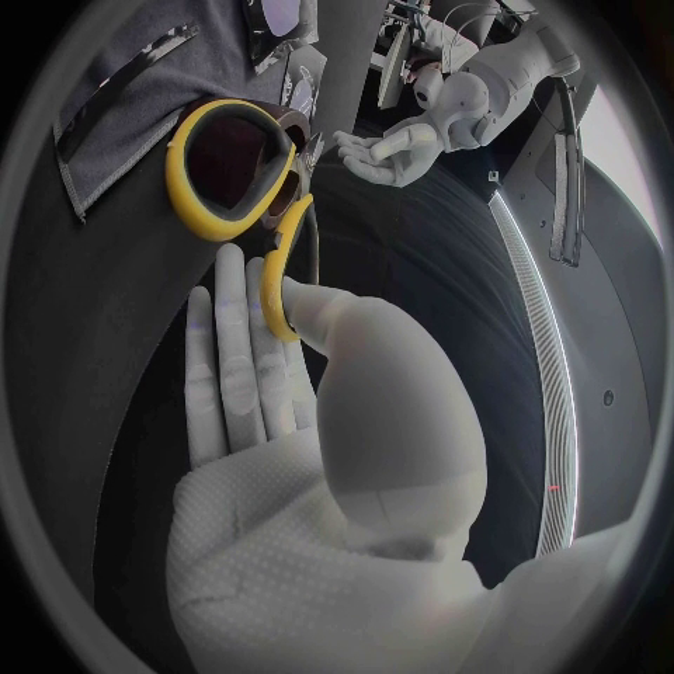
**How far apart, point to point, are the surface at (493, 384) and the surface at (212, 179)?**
1140 mm

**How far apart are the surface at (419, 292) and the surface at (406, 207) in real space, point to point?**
554 mm

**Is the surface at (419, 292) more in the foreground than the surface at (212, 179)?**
No

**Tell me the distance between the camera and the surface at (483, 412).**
680 mm

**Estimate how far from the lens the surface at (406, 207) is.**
1063 mm

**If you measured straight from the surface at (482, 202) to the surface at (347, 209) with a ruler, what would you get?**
1788 mm

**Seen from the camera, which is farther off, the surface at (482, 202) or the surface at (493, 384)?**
The surface at (482, 202)

